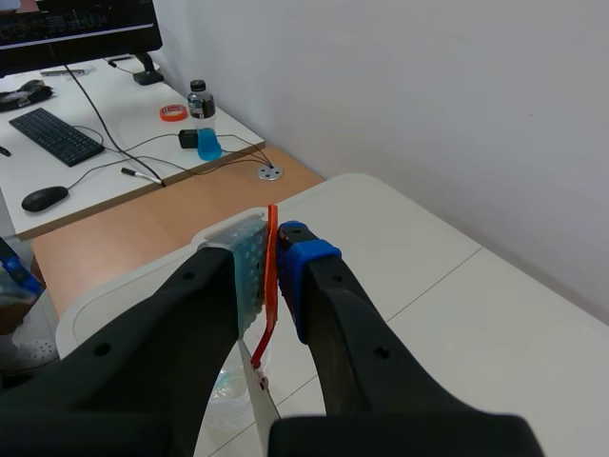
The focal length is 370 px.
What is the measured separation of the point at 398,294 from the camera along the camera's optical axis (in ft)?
1.641

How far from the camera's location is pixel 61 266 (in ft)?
2.632

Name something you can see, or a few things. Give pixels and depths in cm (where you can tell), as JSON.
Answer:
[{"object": "thin orange handle", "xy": [272, 276]}, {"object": "keyboard", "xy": [55, 135], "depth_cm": 115.3}]

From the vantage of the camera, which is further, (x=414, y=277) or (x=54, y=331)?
(x=54, y=331)

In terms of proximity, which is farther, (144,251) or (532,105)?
(144,251)

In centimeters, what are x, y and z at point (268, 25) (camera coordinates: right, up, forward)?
(-10.4, 50.7, 93.1)

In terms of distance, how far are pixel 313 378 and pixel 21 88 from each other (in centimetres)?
161.3

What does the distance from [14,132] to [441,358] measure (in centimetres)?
142.0

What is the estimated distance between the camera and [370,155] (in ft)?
2.852

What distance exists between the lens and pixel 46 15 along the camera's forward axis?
1084 millimetres

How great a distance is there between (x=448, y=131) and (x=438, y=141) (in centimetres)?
3.1

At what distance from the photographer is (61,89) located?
143.3cm

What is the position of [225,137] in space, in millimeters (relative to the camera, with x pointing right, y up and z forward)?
(-271, 284, 1190)

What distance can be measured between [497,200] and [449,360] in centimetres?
35.6

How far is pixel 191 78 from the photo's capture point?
4.649ft

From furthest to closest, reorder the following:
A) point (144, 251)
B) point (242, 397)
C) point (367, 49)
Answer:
1. point (144, 251)
2. point (367, 49)
3. point (242, 397)

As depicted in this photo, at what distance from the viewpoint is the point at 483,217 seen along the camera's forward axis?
706mm

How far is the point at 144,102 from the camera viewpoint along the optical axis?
1370 mm
